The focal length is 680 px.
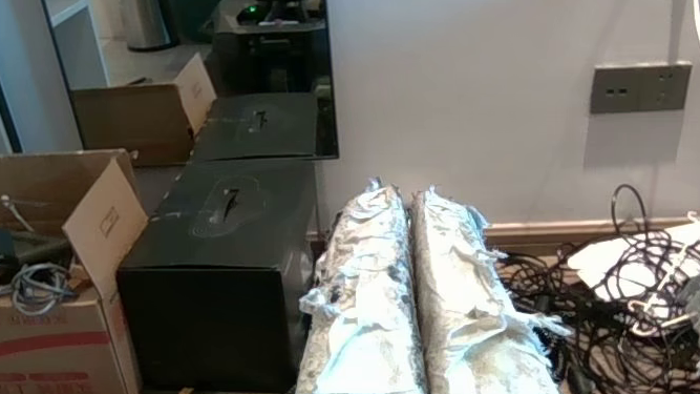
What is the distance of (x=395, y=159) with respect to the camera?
1336 millimetres

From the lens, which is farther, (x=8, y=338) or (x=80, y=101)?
(x=80, y=101)

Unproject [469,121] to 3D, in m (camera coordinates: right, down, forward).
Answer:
(0.225, -0.138, 1.298)

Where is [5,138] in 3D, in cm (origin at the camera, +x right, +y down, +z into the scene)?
(-66.5, -11.1, 131.7)

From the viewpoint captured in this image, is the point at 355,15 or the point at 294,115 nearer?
the point at 355,15

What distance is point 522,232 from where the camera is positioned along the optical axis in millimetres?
1398

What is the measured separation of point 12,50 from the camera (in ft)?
4.133

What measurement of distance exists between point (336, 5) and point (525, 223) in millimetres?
578

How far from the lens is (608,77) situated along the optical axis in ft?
4.119

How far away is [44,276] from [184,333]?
22.2cm

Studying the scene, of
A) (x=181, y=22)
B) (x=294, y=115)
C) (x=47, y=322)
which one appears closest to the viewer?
(x=47, y=322)

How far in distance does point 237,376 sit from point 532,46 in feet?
2.521

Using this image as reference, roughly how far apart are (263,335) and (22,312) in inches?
13.65

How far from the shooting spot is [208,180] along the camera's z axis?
1.249 m

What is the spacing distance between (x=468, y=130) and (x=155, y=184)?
647 mm

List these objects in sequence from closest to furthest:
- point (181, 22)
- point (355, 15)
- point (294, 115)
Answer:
point (355, 15)
point (294, 115)
point (181, 22)

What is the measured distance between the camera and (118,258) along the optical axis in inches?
40.76

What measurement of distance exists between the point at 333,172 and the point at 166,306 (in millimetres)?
458

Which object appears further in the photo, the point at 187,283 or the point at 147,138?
the point at 147,138

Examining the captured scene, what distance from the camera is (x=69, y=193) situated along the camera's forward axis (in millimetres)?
1162

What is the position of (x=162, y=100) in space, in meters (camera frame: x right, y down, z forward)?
(-0.394, -0.198, 1.441)

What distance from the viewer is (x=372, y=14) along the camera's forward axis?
3.964ft

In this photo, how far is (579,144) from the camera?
131.5 centimetres
